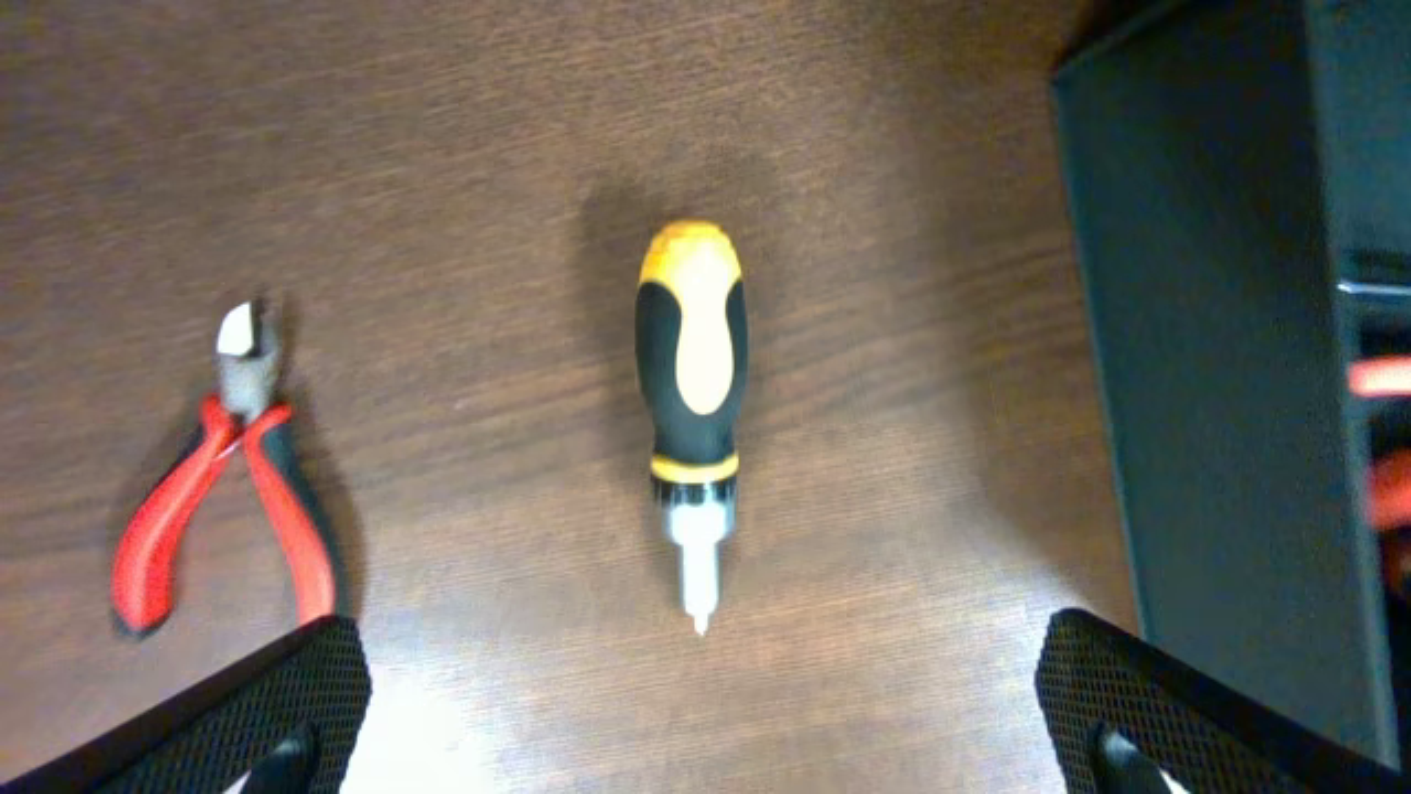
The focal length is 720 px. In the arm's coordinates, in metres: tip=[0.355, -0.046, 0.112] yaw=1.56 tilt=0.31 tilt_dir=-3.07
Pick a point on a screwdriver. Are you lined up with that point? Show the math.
Screwdriver: pixel (693, 338)
Going straight down, the gripper lands at: (711, 470)
Error right in the picture: about -0.004 m
Error up in the picture: about 0.036 m
Picture right, in the arm's axes = (cos(yaw), sin(yaw)) = (cos(1.56), sin(1.56)) = (0.011, 1.000)
Picture up, in the arm's axes = (-sin(yaw), cos(yaw)) = (-1.000, 0.011)
Move = error right * picture right + error up * picture up = -0.004 * (0.011, 1.000) + 0.036 * (-1.000, 0.011) = (-0.036, -0.004) m
Target = tip + move = (0.355, -0.046) + (-0.036, -0.004) = (0.319, -0.050) m
Length of the move = sqrt((-0.036)^2 + (-0.004)^2) = 0.036 m
Lined up (within 0.02 m)? 0.036 >= 0.02, so no
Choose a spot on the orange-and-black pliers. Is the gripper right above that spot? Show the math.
Orange-and-black pliers: pixel (243, 417)
Going straight down, the gripper lands at: (711, 470)
Error right in the picture: about -0.134 m
Error up in the picture: about 0.010 m
Picture right, in the arm's axes = (cos(yaw), sin(yaw)) = (cos(1.56), sin(1.56)) = (0.011, 1.000)
Picture up, in the arm's axes = (-sin(yaw), cos(yaw)) = (-1.000, 0.011)
Move = error right * picture right + error up * picture up = -0.134 * (0.011, 1.000) + 0.010 * (-1.000, 0.011) = (-0.011, -0.134) m
Target = tip + move = (0.355, -0.046) + (-0.011, -0.134) = (0.344, -0.180) m
Length of the move = sqrt((-0.011)^2 + (-0.134)^2) = 0.134 m
Lined up (within 0.02 m)? 0.134 >= 0.02, so no
